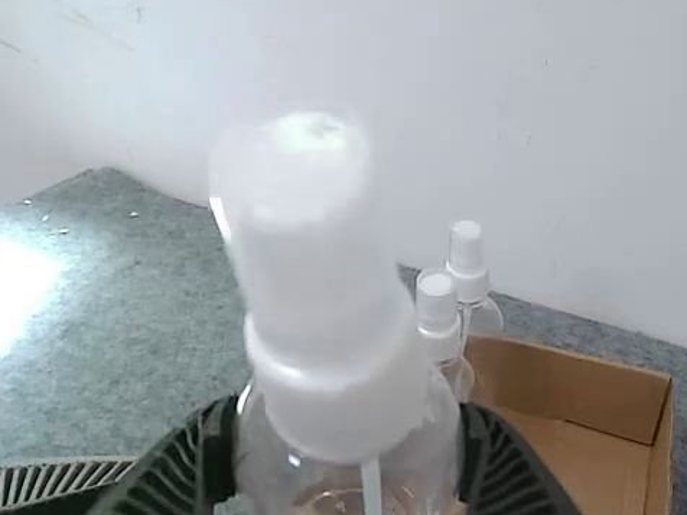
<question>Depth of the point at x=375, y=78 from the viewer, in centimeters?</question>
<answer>About 51.2 cm from the camera.</answer>
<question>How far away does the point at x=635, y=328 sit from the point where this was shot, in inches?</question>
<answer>I'd say 19.0 in.</answer>
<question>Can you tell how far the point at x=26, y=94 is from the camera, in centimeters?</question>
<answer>Its depth is about 78.2 cm.</answer>
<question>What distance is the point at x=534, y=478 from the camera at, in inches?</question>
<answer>That's 4.0 in.</answer>
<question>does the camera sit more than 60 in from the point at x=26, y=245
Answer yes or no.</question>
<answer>no</answer>
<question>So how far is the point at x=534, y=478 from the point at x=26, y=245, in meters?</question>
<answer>My estimate is 0.630 m.</answer>
